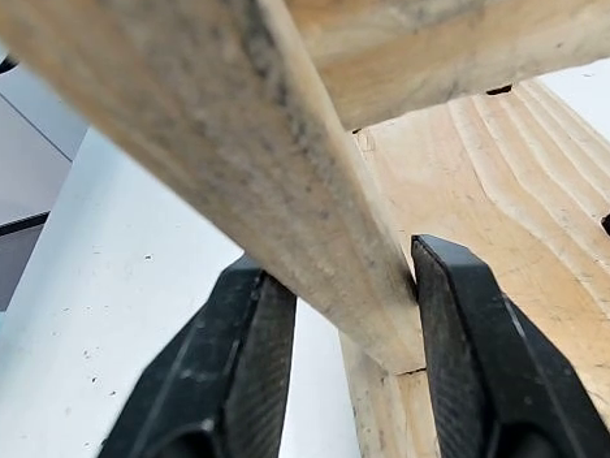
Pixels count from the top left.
In this image, is the spot at pixel (150, 12) over 2 centimeters away from the camera? Write 1 for yes and 0 for no.
=> 1
what is distance of the spot at pixel (40, 324) to the camera
Roughly is fine. Tell me briefly.
=> Its depth is about 22 centimeters.
Tell me the distance between the camera and the spot at pixel (323, 245). Roughly is fine. Tell me briefly.
=> Roughly 6 centimeters.
depth from camera for the spot at pixel (527, 132)
Roughly is fine. Tell me briefly.
=> 21 centimeters, roughly.
Estimate how far from the lens the spot at pixel (14, 432) is. Roughly is fine. Tell me briefly.
=> Maybe 18 centimeters.
From the camera, how far is the spot at pixel (252, 275)? Roughly is fine. Tell me briefly.
=> Estimated at 7 centimeters.
What distance separates the spot at pixel (202, 268) from the camera? Roughly is fine. Tell me briefly.
=> About 21 centimeters from the camera.
What's the spatial distance between the spot at pixel (14, 432) and the spot at pixel (202, 268)? Roughly is fine. Tell me briefly.
=> Somewhere around 10 centimeters.
